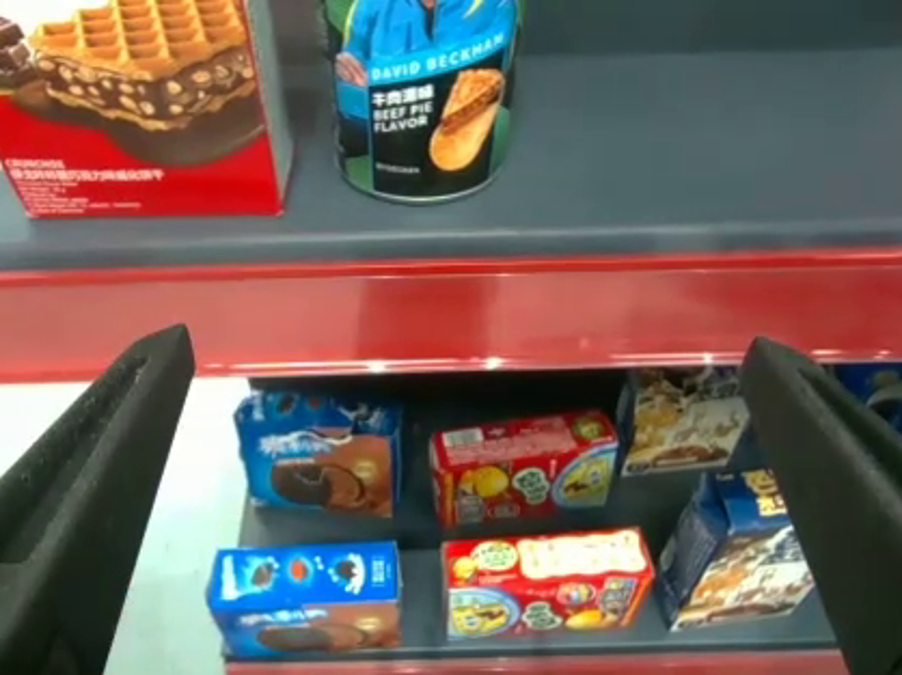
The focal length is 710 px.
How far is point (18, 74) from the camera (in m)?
0.22
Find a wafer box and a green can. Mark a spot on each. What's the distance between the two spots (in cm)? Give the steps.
Wafer box: pixel (124, 98), depth ≈ 22.4 cm
Green can: pixel (421, 52), depth ≈ 22.3 cm
Difference in the image plane ≈ 9.5 cm
Depth difference = 22.4 - 22.3 = 0.1 cm
Straight-line distance = sqrt(difference in the image plane^2 + depth difference^2) = sqrt(9.5^2 + 0.1^2) = 9.5 cm
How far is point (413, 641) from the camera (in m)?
0.54
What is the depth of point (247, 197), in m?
0.25
